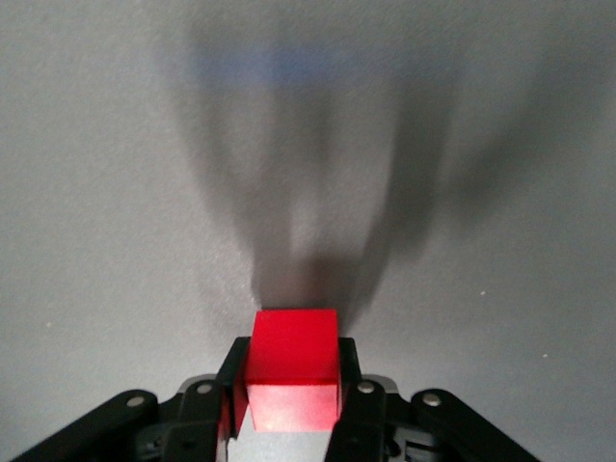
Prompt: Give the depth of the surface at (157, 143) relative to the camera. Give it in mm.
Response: Somewhere near 134 mm.

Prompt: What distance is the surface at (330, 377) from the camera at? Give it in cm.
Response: Roughly 13.8 cm from the viewpoint.

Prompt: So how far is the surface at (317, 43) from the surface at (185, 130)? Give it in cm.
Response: It comes to 5.4 cm.

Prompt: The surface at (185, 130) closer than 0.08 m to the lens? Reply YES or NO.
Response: NO

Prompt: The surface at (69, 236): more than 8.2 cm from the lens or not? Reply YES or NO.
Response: YES

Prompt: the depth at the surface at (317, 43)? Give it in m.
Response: It's 0.115 m away.

